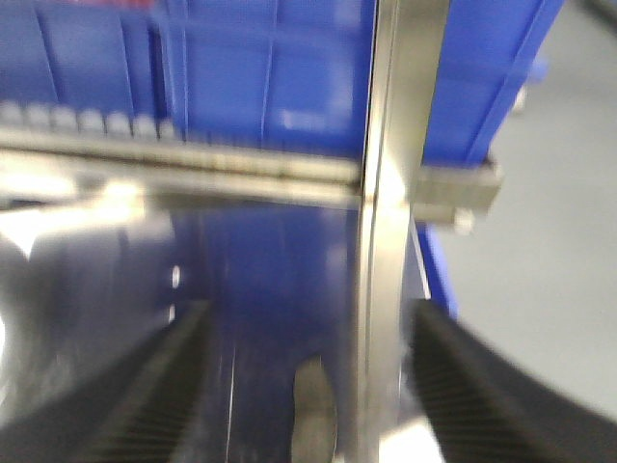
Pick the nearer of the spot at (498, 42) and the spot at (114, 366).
For the spot at (498, 42) versus the spot at (114, 366), closer to the camera is the spot at (114, 366).
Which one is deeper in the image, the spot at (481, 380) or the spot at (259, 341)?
Measured from the camera, the farther of the spot at (259, 341) and the spot at (481, 380) is the spot at (259, 341).
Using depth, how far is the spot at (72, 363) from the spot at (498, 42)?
The spot at (72, 363) and the spot at (498, 42) are 0.586 m apart.
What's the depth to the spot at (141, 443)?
From the look of it, the spot at (141, 443) is 0.078 m from the camera.
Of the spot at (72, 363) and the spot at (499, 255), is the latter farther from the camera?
yep
